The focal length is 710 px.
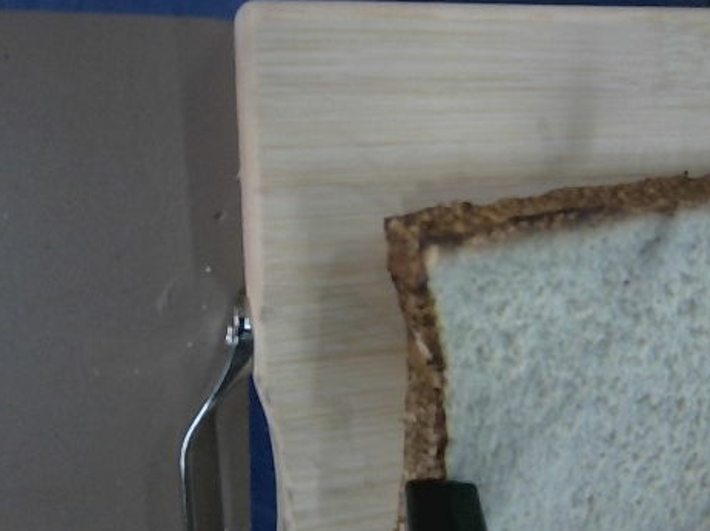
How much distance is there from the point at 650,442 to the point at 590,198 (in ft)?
0.20

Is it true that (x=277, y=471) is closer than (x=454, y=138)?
No

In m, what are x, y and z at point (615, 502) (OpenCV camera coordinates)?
(0.063, 0.057, 0.170)

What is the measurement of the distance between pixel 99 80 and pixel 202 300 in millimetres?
51

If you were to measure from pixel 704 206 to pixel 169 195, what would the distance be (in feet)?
0.37

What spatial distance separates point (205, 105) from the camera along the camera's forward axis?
0.15 m

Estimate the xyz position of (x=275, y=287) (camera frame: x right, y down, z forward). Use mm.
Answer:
(-17, 5, 151)

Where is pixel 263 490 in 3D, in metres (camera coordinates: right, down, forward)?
(-0.024, 0.058, 0.186)

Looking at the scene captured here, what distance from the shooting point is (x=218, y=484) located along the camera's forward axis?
182 millimetres

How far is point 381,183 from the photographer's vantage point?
0.485ft

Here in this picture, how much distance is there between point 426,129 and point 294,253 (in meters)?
0.04

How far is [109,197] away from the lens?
15.0cm

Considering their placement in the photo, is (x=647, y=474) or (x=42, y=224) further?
(x=647, y=474)

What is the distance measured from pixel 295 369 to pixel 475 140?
63 millimetres

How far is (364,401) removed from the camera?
166 mm

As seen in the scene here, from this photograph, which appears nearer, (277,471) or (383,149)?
(383,149)

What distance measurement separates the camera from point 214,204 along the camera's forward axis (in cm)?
15.6

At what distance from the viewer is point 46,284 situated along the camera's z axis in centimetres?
15.4

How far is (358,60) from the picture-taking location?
0.455 ft

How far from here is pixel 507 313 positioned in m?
0.14

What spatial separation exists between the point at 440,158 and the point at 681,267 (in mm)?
57
